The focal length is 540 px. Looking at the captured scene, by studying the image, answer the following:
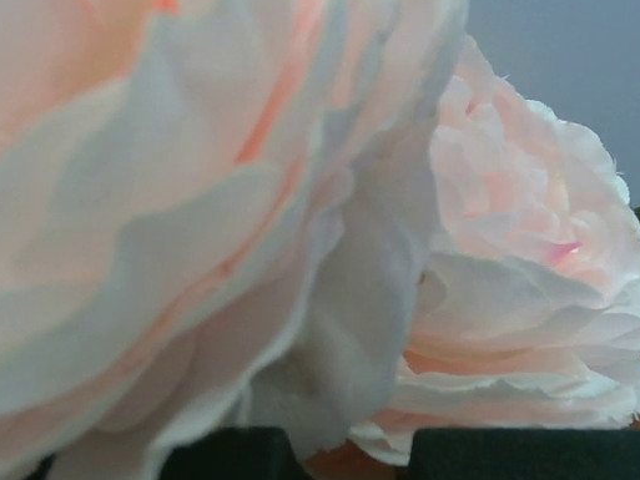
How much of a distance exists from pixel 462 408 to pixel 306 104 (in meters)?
0.059

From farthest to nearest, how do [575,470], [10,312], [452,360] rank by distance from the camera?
1. [452,360]
2. [10,312]
3. [575,470]

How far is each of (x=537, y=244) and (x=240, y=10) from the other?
0.076 m

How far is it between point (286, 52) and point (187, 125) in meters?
0.015

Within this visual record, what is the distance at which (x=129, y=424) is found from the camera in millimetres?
64

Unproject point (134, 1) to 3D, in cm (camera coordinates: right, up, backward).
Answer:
(-2.0, 2.6, -6.1)

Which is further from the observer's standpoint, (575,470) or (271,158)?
(271,158)

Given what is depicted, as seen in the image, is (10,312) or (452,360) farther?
(452,360)

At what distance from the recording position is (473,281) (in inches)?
3.65

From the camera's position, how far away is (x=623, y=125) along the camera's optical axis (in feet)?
1.029

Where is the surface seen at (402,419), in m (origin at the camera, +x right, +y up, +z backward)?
(0.014, -0.031, -0.092)

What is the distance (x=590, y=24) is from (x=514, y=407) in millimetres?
270

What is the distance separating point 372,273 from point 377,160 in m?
0.016

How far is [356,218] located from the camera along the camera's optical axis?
2.90 inches

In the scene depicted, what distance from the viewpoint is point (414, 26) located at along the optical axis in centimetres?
7.4

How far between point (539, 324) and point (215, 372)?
6.4cm

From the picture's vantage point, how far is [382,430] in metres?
0.088

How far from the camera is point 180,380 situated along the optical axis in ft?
0.216

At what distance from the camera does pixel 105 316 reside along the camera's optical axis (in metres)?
0.058

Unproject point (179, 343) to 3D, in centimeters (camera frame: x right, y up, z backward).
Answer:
(-1.6, -1.2, -6.5)

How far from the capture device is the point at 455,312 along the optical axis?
94 mm

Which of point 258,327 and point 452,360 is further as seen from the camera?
point 452,360

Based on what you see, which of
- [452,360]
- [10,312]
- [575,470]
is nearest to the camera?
[575,470]
